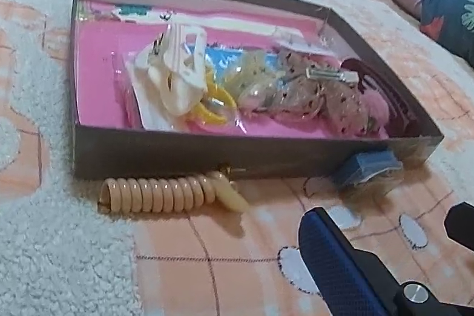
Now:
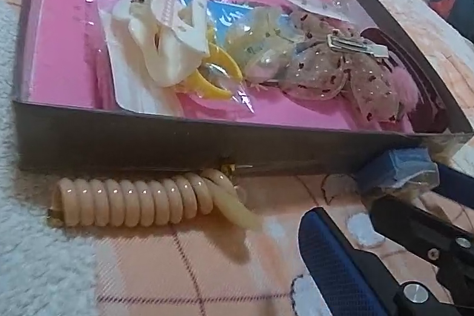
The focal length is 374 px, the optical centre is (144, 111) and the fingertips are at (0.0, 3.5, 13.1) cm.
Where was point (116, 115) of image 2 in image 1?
[145, 132]
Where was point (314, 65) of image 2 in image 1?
[295, 94]
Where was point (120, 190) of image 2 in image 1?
[149, 185]
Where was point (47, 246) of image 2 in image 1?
[99, 225]
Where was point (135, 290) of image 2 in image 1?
[162, 253]
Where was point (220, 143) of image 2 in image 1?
[220, 152]
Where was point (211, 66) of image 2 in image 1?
[212, 100]
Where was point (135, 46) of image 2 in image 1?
[154, 88]
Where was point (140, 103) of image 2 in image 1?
[159, 128]
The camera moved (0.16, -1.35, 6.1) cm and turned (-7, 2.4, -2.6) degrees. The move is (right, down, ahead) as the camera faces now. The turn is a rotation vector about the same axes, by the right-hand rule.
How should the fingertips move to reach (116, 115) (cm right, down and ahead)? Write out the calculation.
Match in image 1: (145, 132)
Lens distortion: small
With the camera's turn undone = (145, 132) rotated by (7, -2.4, 2.6) degrees = (129, 86)
Disparity in y = 86 − 115 = -29 px
Pixels from centre = 86 − 111 = -25 px
Depth = (focal length × move down − pixels from centre × move ahead) / disparity = (374 × (-1.35) − (-25) × 6.1) / (-29) = (-504.9 − (-152.5)) / (-29) = -352.4 / (-29) = 12.2 cm
Right of the camera = (x − centre x) × depth / focal length = (116 − 144) × 12.2 / 374 = -0.9 cm
Down from the camera = (y − centre y) × depth / focal length = (115 − 111) × 12.2 / 374 = 0.1 cm
From the fingertips = (right, down, depth) − fingertips = (-0.9, 0.1, 12.2) − (0.0, 3.5, 13.1) = (-0.9, -3.4, -0.9) cm
Between the fingers? no
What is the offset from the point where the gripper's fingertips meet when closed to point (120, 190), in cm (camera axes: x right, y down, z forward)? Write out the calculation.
Match in image 1: (149, 185)
Lens distortion: small
With the camera's turn undone = (149, 185) rotated by (7, -2.4, 2.6) degrees = (131, 138)
Disparity in y = 138 − 190 = -52 px
Pixels from centre = 138 − 111 = 27 px
Depth = (focal length × move down − pixels from centre × move ahead) / disparity = (374 × (-1.35) − 27 × 6.1) / (-52) = (-504.9 − 164.7) / (-52) = -669.6 / (-52) = 12.9 cm
Right of the camera = (x − centre x) × depth / focal length = (120 − 144) × 12.9 / 374 = -0.8 cm
Down from the camera = (y − centre y) × depth / focal length = (190 − 111) × 12.9 / 374 = 2.7 cm
From the fingertips = (right, down, depth) − fingertips = (-0.8, 2.7, 12.9) − (0.0, 3.5, 13.1) = (-0.8, -0.8, -0.2) cm
Between the fingers? yes
